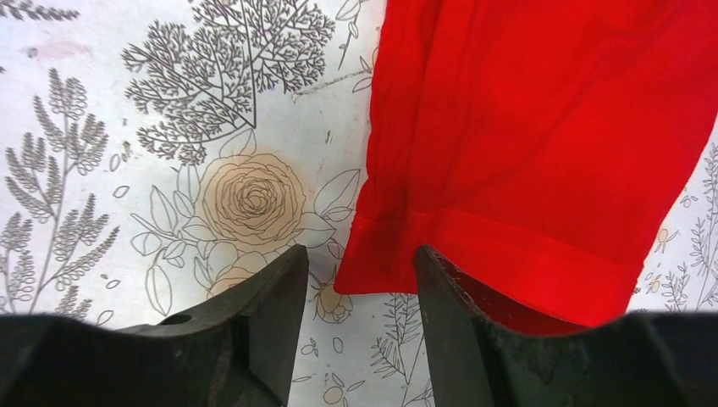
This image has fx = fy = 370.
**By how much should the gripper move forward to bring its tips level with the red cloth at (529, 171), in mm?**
45

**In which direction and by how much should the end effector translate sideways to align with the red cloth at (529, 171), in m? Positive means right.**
+0.082

